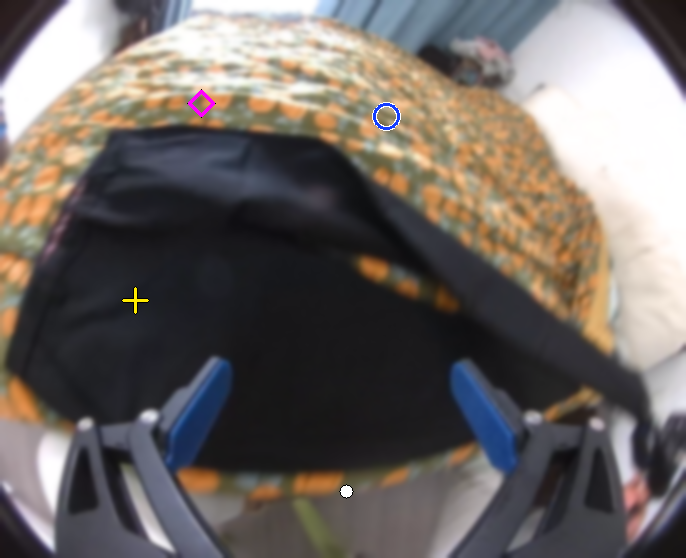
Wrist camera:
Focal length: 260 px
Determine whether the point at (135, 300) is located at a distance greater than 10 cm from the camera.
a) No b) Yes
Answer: b
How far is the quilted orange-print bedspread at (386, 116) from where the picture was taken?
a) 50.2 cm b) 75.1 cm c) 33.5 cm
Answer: a
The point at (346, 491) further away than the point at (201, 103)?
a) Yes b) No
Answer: b
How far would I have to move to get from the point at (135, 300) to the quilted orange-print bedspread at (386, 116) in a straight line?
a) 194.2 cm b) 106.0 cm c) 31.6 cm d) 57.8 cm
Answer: d
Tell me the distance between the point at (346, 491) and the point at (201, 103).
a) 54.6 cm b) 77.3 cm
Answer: a
